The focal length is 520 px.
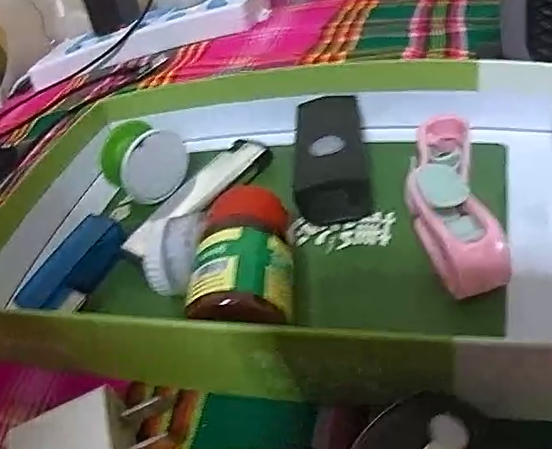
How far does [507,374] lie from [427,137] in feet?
0.37

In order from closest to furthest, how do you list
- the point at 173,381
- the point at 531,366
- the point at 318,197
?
1. the point at 531,366
2. the point at 173,381
3. the point at 318,197

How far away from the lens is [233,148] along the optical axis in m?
0.24

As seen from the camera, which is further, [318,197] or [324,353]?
[318,197]

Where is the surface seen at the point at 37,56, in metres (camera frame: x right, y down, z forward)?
(-0.313, -0.219, 0.591)

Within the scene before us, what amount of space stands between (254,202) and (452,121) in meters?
0.09

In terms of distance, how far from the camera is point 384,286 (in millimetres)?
164

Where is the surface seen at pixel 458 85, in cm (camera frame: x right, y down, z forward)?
(7.5, -6.2, 21.1)

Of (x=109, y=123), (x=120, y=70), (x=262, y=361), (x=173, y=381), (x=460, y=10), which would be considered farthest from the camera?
(x=120, y=70)

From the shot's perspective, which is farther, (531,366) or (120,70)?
(120,70)

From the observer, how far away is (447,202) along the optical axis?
154 mm

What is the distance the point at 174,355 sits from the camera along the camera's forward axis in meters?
0.14

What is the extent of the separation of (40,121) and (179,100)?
220 millimetres

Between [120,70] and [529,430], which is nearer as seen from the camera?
[529,430]

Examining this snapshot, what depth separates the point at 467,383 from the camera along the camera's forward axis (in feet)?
0.36

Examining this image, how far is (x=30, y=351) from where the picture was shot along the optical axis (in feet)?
0.58

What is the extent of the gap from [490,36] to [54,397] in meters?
0.33

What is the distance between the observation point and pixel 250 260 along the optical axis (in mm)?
145

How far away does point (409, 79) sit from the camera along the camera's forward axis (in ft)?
0.71

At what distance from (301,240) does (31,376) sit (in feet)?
0.39

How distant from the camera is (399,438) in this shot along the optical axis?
0.339ft

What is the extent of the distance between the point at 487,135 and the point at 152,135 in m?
0.15

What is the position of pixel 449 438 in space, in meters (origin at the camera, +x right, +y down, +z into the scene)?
(0.037, 0.046, 0.101)
